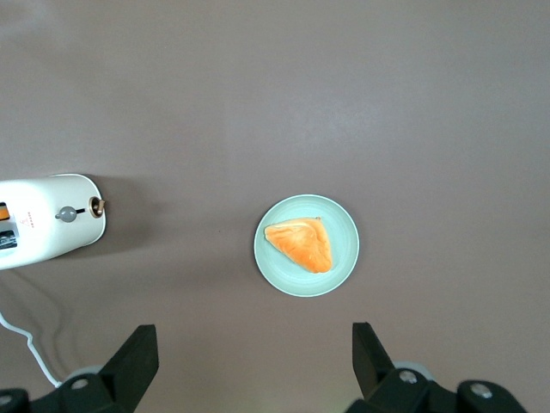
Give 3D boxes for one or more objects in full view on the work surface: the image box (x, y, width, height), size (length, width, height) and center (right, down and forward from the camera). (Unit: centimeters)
light green plate: [254, 194, 105, 103]; [19.5, 19.5, 1.9]; [6.1, 7.6, 63.9] cm

